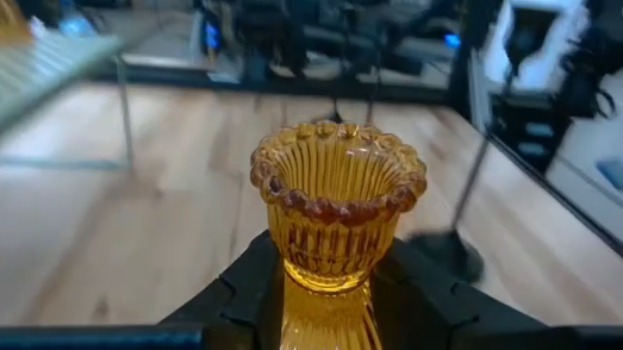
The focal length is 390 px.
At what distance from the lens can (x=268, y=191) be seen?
3.23 inches

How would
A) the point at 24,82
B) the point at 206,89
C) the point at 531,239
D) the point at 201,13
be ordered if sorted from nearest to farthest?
the point at 24,82
the point at 531,239
the point at 206,89
the point at 201,13

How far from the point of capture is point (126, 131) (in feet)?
1.48

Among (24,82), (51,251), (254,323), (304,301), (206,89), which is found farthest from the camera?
(206,89)

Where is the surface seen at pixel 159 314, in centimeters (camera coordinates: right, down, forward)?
(-10.2, 9.4, 25.2)

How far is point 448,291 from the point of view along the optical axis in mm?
71

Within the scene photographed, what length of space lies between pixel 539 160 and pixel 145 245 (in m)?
0.74

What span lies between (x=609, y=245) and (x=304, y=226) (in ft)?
1.41

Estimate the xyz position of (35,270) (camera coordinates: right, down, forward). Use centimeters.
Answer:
(-20.3, 7.0, 26.9)

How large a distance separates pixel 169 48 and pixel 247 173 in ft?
13.10

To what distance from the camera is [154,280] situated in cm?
27.8

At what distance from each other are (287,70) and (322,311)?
658 mm

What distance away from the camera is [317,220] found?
0.08m

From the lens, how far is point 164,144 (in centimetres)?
46.7

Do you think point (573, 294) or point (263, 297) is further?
point (573, 294)

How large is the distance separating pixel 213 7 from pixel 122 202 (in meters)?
1.00

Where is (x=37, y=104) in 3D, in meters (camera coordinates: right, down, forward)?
(-0.159, -0.041, 0.214)

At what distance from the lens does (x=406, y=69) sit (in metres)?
0.88

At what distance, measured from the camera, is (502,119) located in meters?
0.73

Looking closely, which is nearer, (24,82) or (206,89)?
(24,82)

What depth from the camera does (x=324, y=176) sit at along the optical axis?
0.335 ft

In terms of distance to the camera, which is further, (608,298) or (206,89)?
(206,89)

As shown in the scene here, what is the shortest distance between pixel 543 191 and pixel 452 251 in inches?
9.12
